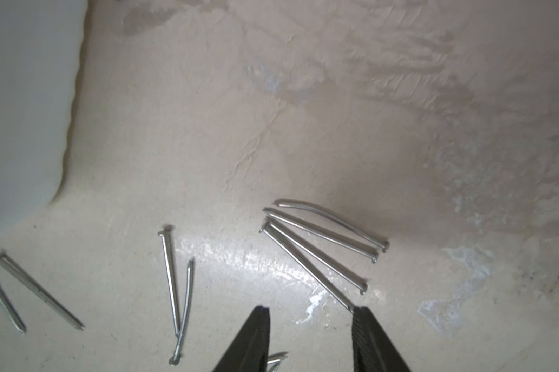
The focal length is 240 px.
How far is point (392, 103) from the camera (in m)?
0.13
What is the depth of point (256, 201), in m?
0.15
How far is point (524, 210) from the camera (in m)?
0.14
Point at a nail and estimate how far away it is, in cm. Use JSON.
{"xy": [330, 236], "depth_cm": 14.8}
